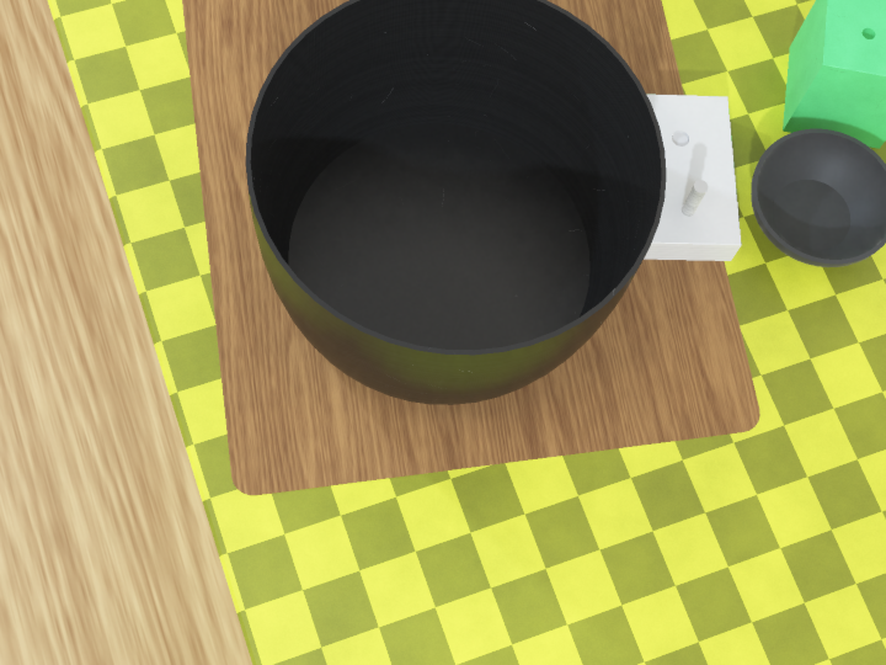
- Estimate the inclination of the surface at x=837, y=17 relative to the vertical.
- 90°
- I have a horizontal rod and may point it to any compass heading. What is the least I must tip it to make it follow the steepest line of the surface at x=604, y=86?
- 89°
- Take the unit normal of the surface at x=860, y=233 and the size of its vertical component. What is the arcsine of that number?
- 46°
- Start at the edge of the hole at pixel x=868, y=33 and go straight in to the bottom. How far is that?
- 0.5cm
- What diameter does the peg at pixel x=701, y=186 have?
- 0.8cm
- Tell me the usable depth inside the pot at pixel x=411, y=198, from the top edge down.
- 12.6cm
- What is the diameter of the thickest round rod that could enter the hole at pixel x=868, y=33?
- 0.8cm
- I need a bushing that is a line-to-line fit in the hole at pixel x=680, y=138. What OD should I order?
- 1.1cm
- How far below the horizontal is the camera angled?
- 69°
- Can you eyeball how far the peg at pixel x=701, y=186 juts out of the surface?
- 3.1cm
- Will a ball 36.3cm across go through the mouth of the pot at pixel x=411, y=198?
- no
